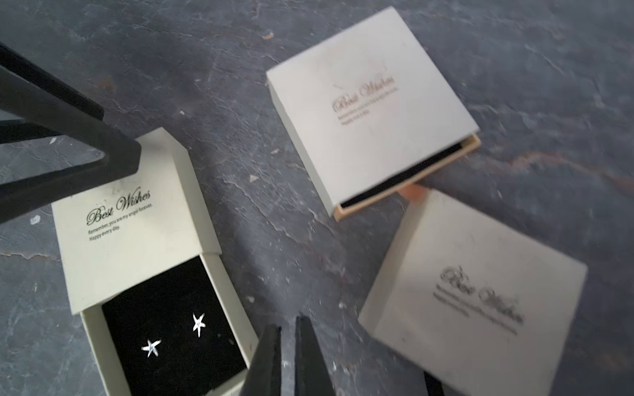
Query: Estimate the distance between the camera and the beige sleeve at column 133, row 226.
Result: 5.8 inches
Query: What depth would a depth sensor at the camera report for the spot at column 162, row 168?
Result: 6.1 inches
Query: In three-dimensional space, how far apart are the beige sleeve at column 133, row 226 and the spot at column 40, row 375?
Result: 4.8 inches
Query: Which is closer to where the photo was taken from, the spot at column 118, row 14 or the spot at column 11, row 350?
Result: the spot at column 11, row 350
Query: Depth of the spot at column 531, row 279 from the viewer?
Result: 5.9 inches
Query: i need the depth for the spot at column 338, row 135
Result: 6.4 inches
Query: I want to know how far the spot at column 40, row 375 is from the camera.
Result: 6.3 inches
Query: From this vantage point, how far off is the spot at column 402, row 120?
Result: 6.5 inches
